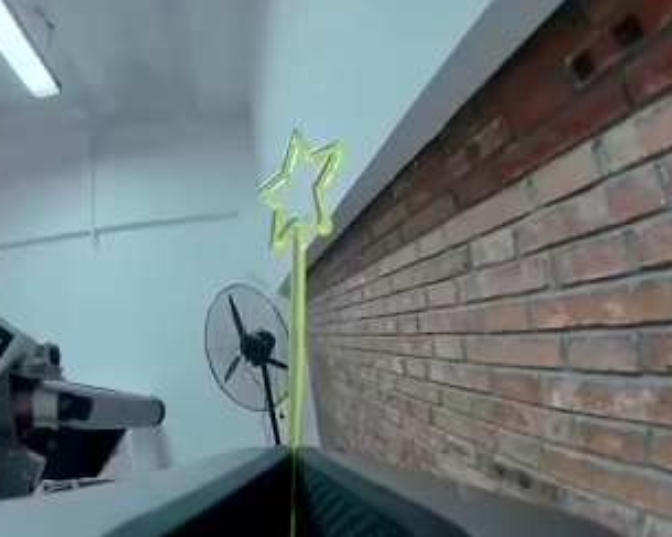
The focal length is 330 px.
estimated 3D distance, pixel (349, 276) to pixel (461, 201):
2.4 ft
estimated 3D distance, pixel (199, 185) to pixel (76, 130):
4.5 ft
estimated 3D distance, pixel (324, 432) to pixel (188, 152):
8.3 ft
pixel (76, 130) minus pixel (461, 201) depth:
5.8 ft
